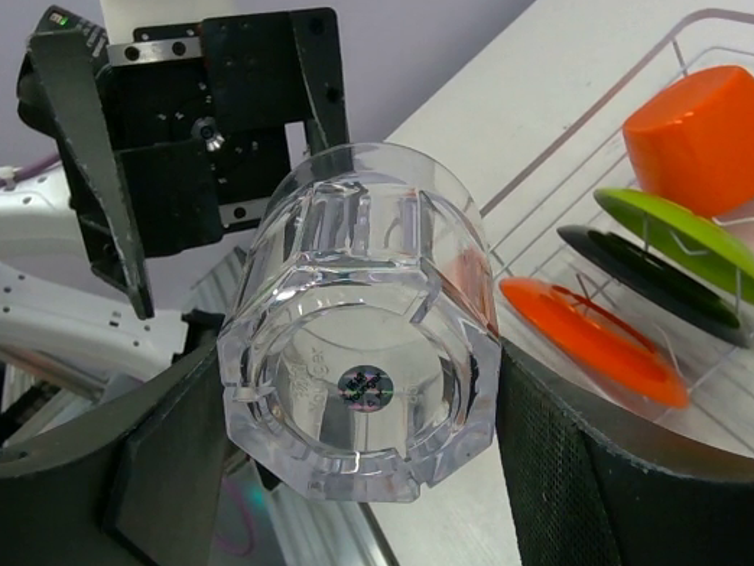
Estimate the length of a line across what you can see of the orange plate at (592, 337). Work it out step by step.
Actual size ≈ 14.2 cm
Edge pixels: (508, 278), (687, 405)
Size in the image = √((687 − 508)² + (405 − 278)²) = 219 px
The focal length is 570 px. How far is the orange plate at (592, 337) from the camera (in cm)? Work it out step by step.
Distance from the camera = focal length × actual size ÷ size in the image = 570 × 14.2 ÷ 219 = 37.0 cm
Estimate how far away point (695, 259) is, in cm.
41.0
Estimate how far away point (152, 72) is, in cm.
23.5
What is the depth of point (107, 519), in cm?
7.3
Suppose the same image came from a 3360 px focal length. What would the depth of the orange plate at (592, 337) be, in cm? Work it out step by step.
Distance from the camera = focal length × actual size ÷ size in the image = 3360 × 14.2 ÷ 219 = 217.9 cm
